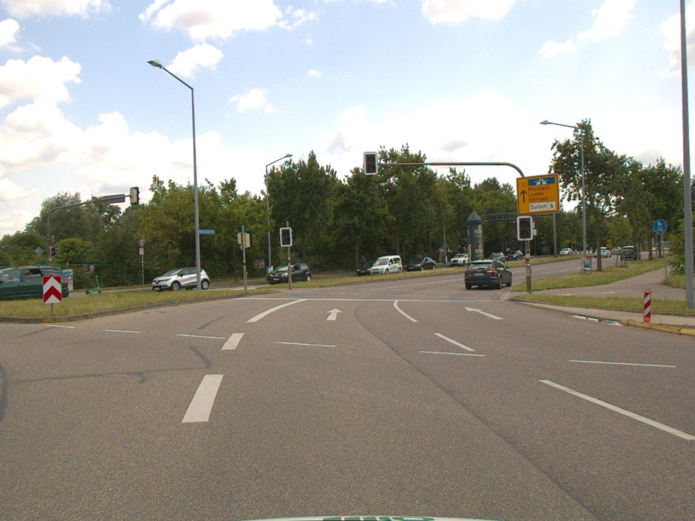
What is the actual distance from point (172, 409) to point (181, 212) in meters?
49.9

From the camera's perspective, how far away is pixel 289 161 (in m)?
63.2

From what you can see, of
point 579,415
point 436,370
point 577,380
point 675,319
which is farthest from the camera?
point 675,319

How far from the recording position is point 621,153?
52.6m

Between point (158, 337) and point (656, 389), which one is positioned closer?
point (656, 389)

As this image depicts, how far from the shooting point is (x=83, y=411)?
738 centimetres

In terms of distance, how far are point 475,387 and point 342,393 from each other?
5.14 feet

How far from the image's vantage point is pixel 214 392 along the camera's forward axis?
817cm

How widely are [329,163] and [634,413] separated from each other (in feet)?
190

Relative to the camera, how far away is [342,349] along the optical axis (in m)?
12.0

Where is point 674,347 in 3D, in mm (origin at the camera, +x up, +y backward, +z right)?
(-1342, -11427, 5304)

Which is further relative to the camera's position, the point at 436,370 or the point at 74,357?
the point at 74,357

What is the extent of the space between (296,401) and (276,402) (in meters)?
0.22

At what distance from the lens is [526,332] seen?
46.4ft

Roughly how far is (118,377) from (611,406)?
247 inches

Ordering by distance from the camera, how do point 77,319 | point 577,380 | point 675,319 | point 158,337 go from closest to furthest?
point 577,380
point 158,337
point 675,319
point 77,319

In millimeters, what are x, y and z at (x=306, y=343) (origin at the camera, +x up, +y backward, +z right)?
(-1476, -13141, -771)

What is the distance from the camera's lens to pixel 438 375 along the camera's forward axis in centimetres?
909

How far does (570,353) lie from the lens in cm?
1096

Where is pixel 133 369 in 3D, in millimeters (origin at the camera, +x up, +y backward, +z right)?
(-1537, -10324, -3160)

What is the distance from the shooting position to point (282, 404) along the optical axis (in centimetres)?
738

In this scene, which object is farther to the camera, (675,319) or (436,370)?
(675,319)

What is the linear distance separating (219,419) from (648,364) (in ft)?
20.2
